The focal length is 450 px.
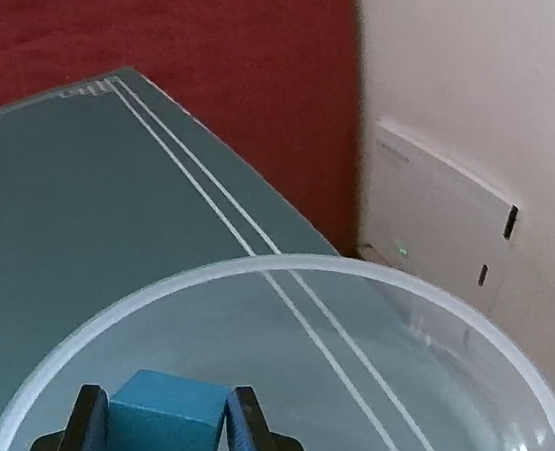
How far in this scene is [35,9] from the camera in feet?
1.87

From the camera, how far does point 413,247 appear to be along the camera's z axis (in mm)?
1014

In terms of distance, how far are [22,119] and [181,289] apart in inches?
17.24

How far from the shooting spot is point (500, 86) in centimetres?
67.5

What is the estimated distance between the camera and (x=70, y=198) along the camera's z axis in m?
0.33

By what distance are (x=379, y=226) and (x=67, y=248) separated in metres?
0.93

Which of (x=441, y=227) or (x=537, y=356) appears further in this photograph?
(x=441, y=227)

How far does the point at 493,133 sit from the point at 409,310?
653 millimetres

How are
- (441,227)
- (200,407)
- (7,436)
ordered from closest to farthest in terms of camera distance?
(200,407), (7,436), (441,227)

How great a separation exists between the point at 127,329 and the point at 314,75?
0.83 meters

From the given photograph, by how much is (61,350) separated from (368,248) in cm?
107.4

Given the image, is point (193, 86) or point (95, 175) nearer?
point (95, 175)

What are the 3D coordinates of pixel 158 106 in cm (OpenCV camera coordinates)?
(-12.9, -13.8, 48.4)

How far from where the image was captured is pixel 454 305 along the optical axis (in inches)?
7.54

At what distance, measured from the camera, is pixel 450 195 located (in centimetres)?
86.3

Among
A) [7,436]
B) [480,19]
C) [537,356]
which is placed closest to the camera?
[7,436]

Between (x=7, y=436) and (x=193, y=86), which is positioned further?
(x=193, y=86)

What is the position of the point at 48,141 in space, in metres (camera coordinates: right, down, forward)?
(-0.236, -0.095, 0.426)

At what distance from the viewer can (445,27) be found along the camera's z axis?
2.386 feet

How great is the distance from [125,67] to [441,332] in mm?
614

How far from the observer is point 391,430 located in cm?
17.6

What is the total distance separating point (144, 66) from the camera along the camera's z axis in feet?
2.35

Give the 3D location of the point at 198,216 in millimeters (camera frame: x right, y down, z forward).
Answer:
(-53, -6, 303)
